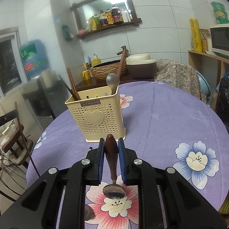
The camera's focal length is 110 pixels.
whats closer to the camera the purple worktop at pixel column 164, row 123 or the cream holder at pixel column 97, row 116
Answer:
The cream holder is closest.
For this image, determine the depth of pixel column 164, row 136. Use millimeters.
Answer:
About 295 millimeters from the camera.
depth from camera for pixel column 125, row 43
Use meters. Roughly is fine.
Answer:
Looks like 1.03 meters.
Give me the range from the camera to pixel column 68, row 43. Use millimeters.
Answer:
923 millimeters, roughly.
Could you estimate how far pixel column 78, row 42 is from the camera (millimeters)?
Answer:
About 1084 millimeters from the camera.
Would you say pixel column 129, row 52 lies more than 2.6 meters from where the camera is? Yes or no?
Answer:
no
